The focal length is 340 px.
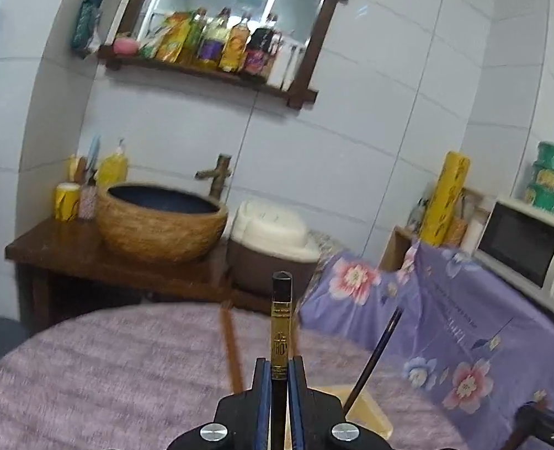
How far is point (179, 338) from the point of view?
55.0 cm

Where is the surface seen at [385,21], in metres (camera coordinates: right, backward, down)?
(0.416, -1.122, -0.829)

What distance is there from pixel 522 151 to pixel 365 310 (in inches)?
33.22

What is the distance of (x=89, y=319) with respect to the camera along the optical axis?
0.518 meters

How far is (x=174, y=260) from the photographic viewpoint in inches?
32.70

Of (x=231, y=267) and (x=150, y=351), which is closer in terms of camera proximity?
(x=150, y=351)

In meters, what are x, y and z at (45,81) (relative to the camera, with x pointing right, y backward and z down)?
(-0.603, -0.686, -0.411)

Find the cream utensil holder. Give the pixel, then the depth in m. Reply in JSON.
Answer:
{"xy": [368, 410], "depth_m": 0.286}

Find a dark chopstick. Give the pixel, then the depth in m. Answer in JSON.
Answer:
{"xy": [374, 360], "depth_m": 0.312}

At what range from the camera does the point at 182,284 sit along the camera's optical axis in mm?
768

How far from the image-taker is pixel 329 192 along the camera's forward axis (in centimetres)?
128.2

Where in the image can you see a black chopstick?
(280, 319)

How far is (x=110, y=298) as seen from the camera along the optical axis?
90.9cm

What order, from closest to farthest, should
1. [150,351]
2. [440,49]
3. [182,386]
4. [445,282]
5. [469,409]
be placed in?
1. [182,386]
2. [150,351]
3. [469,409]
4. [445,282]
5. [440,49]

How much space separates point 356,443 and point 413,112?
1.391 metres

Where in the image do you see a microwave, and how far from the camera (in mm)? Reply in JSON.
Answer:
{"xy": [538, 247], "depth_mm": 757}

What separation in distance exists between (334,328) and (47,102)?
1.001 meters

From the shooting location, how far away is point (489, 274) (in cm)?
85.7

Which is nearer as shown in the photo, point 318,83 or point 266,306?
point 266,306

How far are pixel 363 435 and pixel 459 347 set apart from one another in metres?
0.936

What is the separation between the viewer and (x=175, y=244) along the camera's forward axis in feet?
2.623
